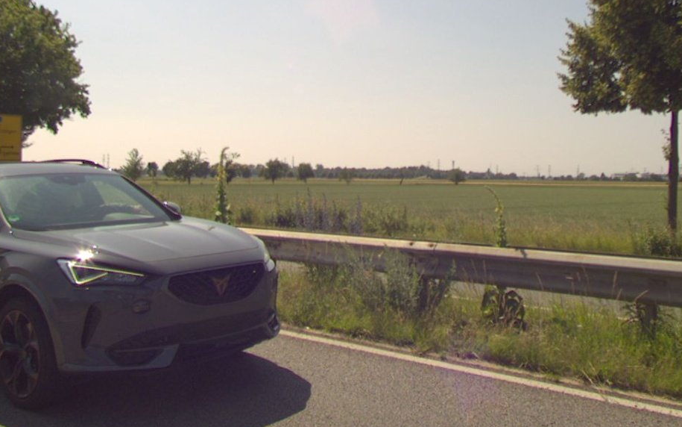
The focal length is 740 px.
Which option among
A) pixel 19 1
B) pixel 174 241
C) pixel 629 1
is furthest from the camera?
pixel 19 1

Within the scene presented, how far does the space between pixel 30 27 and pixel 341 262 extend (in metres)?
38.0

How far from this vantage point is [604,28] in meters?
18.8

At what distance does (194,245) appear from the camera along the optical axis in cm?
489

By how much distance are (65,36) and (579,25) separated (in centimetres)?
2951

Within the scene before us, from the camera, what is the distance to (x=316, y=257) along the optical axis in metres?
7.38

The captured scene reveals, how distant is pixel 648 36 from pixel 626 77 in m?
1.24

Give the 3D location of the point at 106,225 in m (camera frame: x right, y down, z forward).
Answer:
(-1.68, 0.08, 5.30)

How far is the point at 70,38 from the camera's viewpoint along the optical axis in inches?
1563

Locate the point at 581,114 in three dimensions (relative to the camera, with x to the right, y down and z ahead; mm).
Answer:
(6603, -2666, 20605)

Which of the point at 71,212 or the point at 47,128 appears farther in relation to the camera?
the point at 47,128

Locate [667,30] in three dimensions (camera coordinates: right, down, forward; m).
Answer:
(7.63, -4.15, 17.41)

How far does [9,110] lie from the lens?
38456 millimetres

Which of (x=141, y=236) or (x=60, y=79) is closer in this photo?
(x=141, y=236)

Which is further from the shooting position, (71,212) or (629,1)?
(629,1)

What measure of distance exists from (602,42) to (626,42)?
37.5 inches

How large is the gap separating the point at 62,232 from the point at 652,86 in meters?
16.7

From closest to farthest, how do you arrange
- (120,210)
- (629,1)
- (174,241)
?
1. (174,241)
2. (120,210)
3. (629,1)

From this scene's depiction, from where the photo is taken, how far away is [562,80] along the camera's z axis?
21.3 m

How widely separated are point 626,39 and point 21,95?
36899 millimetres

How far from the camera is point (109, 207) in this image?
6.58m

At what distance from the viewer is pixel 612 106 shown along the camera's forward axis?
20263mm

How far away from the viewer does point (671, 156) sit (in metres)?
19.6
